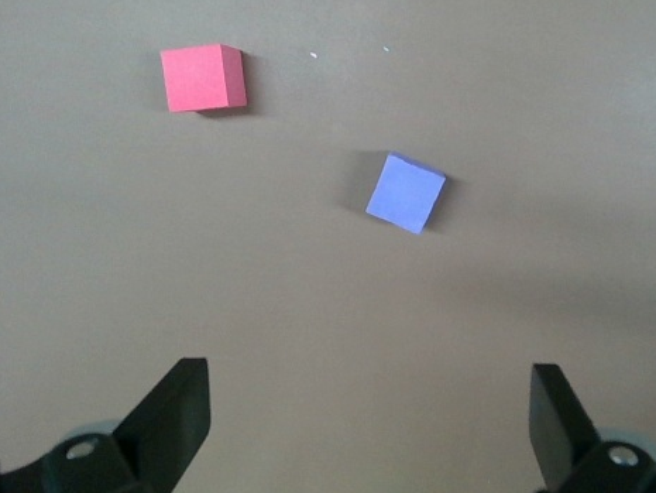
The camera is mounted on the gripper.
Q: Suppose the lens faces north horizontally: is the pink block at [205, 75] more to the west or east of the image centre?
A: West.
Q: If the pink block at [205, 75] stays put and the light blue block at [408, 185] is nudged so they touch, which way is the light blue block at [408, 185] nudged, left or right, as the camera sees it?
A: Left.
